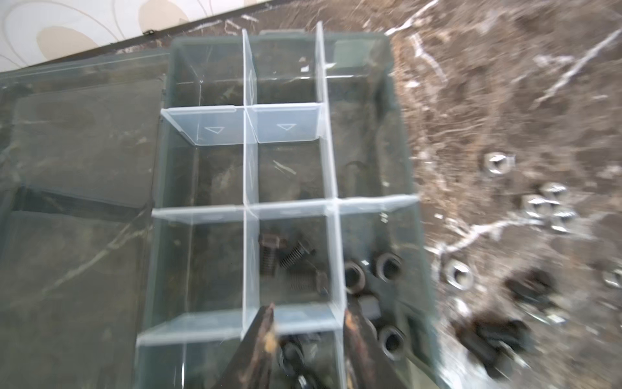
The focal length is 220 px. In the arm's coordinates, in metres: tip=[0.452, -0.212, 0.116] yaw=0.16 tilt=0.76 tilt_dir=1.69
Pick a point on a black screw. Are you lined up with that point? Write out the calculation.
Black screw: pixel (303, 249)
Going straight down, the gripper lands at: (305, 289)
Error right in the picture ≈ -0.002 m
Error up in the picture ≈ 0.032 m
Picture right, in the arm's axes = (cos(yaw), sin(yaw)) = (cos(0.16), sin(0.16)) = (0.987, 0.159)
Picture up, in the arm's axes = (-sin(yaw), cos(yaw)) = (-0.159, 0.987)
Move = error right * picture right + error up * picture up = -0.002 * (0.987, 0.159) + 0.032 * (-0.159, 0.987) = (-0.007, 0.031) m
Goal = tip + move = (0.452, -0.212) + (-0.007, 0.031) = (0.445, -0.181) m
Distance to move = sqrt((-0.007)^2 + 0.031^2) = 0.032 m
Lined up (within 0.02 m)? 0.032 >= 0.02, so no
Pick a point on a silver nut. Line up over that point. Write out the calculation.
Silver nut: pixel (458, 274)
Going straight down, the gripper lands at: (305, 289)
Error right in the picture ≈ 0.138 m
Error up in the picture ≈ 0.010 m
Picture right, in the arm's axes = (cos(yaw), sin(yaw)) = (cos(0.16), sin(0.16)) = (0.987, 0.159)
Picture up, in the arm's axes = (-sin(yaw), cos(yaw)) = (-0.159, 0.987)
Move = error right * picture right + error up * picture up = 0.138 * (0.987, 0.159) + 0.010 * (-0.159, 0.987) = (0.135, 0.032) m
Goal = tip + move = (0.452, -0.212) + (0.135, 0.032) = (0.587, -0.180) m
Distance to move = sqrt(0.135^2 + 0.032^2) = 0.139 m
Lined up to begin with (within 0.02 m)? 0.139 >= 0.02, so no
